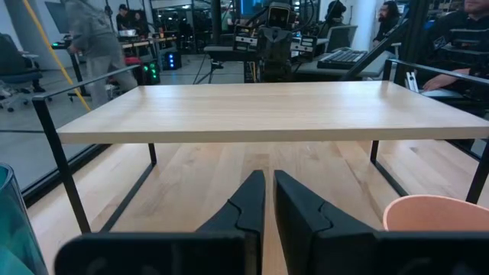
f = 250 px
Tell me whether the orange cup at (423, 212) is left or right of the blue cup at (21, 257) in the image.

right

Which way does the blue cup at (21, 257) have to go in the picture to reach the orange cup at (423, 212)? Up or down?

up

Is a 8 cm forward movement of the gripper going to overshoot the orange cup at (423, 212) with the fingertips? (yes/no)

yes

